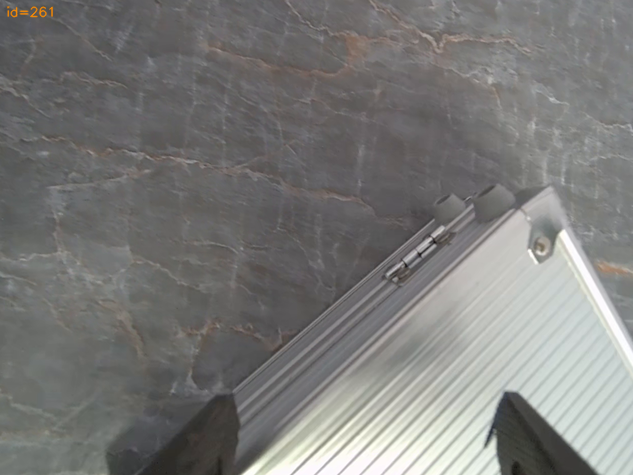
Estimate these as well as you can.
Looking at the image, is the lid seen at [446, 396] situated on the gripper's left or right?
right
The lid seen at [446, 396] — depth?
around 4.7 in
